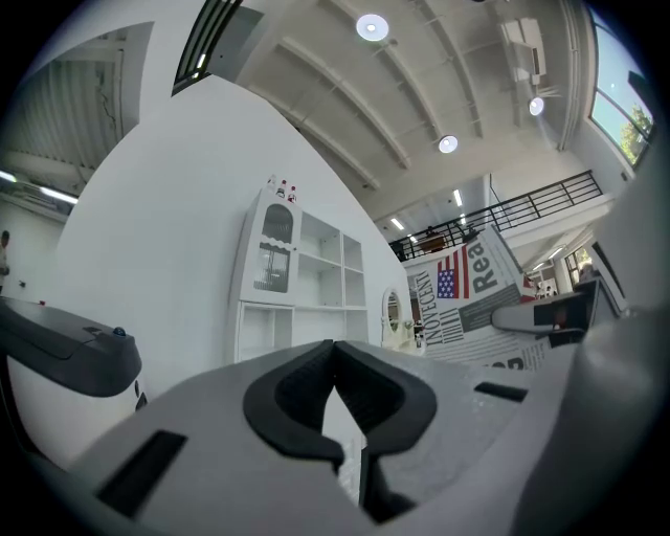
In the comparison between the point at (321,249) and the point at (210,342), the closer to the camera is the point at (210,342).
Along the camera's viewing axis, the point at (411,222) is 625 cm out.
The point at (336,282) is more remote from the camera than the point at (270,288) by 45 cm.
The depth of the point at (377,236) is 251 cm.
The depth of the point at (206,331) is 64 cm.
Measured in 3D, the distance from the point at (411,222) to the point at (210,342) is 722 cm.
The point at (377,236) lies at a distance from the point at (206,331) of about 245 cm.
